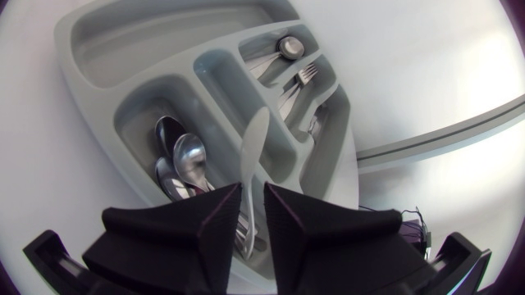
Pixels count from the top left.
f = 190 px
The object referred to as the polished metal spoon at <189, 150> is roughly 36 millimetres long.
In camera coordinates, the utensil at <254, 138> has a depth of 106 millimetres.
